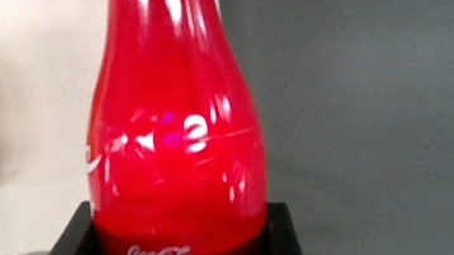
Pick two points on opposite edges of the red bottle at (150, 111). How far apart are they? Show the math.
Physical size ≈ 4.4 cm
Edges: (91, 114), (254, 107)
Size in the image = √((254 - 91)² + (114 - 107)²) = 163 px
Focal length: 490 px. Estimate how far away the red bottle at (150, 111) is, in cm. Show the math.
Distance = focal length · physical size / size in the image = 490 · 4.4 / 163 = 13.2 cm
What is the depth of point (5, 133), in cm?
22.6
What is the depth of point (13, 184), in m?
0.232
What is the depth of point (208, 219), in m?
0.124
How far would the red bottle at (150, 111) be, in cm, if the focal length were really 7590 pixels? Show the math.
Distance = focal length · physical size / size in the image = 7590 · 4.4 / 163 = 204.9 cm
